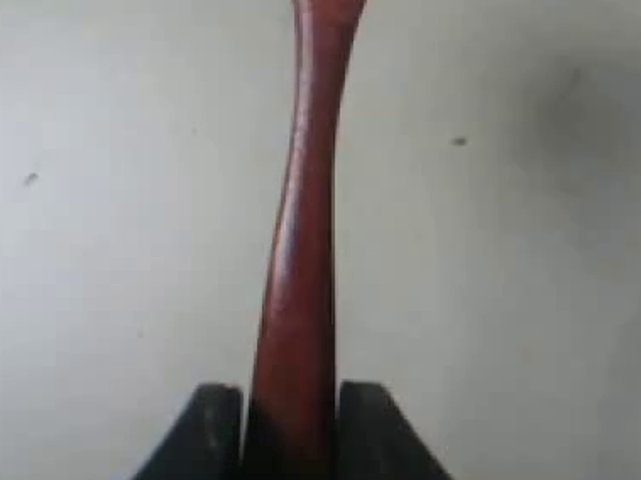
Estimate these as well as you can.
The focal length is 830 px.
Under 350 mm from the camera, the spot at pixel 405,288? Return a boolean.
Answer:
True
Estimate, in the real 3D scene, the distance from the spot at pixel 408,289 to the spot at pixel 545,392. I need it in mm. Digits only.
Answer:
36
How far is the spot at pixel 415,266 from where the picture was taken in mm? Digits only.
Answer:
192
Next, the distance between the spot at pixel 415,266 and the spot at pixel 557,232. I need it in mm. Digits only.
Answer:
33
what's the real distance the spot at pixel 405,288 to the spot at pixel 119,215
I need it in mm. Digits only.
Answer:
73
Depth reading at the spot at pixel 408,289 in mm? Digits only.
Answer:
190
